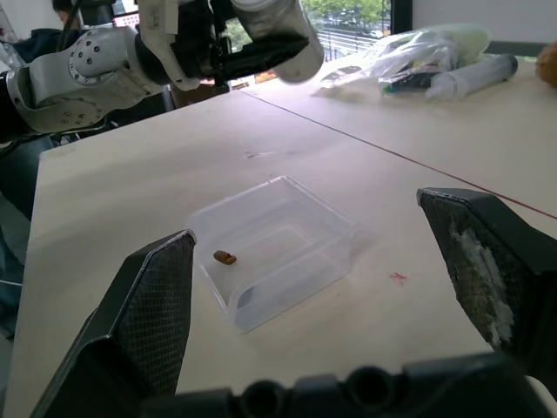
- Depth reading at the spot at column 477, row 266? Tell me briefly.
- Roughly 72mm from the viewpoint.
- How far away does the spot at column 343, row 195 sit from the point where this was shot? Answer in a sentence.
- The spot at column 343, row 195 sits about 328mm away.
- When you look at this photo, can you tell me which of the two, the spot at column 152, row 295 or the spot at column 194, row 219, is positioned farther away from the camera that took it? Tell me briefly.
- the spot at column 194, row 219
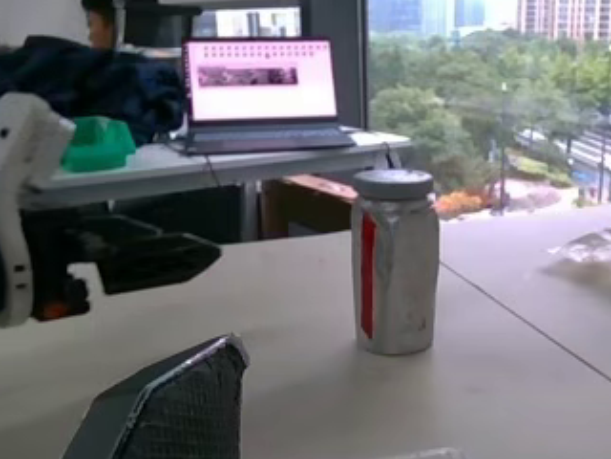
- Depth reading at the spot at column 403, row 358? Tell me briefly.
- Roughly 463mm from the viewpoint.
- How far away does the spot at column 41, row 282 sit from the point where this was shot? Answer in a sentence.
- The spot at column 41, row 282 sits about 406mm away.
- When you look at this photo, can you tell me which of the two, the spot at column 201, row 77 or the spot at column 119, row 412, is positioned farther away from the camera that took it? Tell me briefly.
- the spot at column 201, row 77
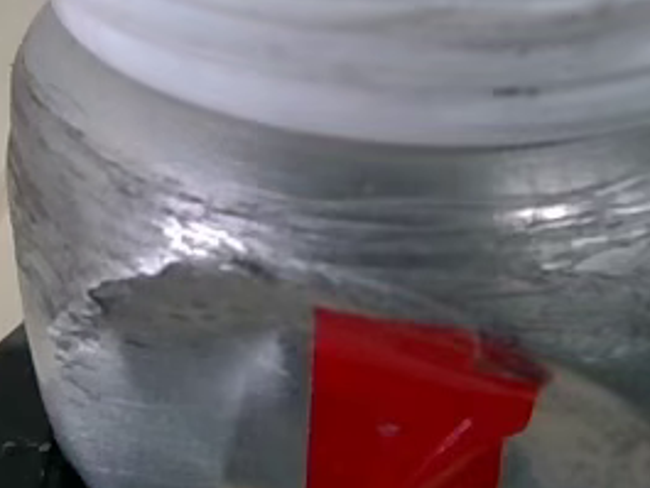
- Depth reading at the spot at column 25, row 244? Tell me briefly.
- Roughly 60mm from the viewpoint.
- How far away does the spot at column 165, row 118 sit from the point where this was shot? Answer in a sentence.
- The spot at column 165, row 118 sits about 53mm away.
